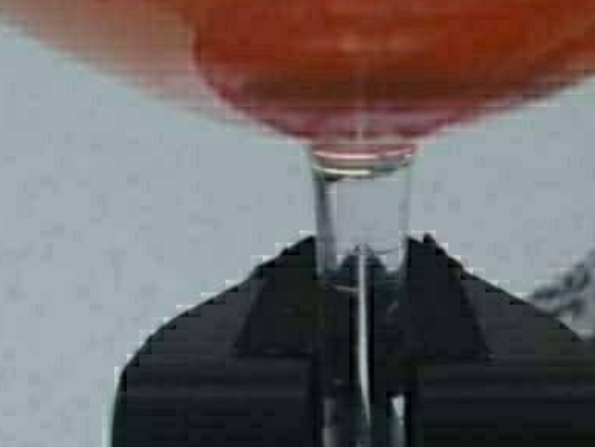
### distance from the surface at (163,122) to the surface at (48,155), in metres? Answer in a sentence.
It comes to 0.046 metres.

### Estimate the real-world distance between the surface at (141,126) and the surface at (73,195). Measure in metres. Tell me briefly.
0.043 metres or so.

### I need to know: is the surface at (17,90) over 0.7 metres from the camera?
no

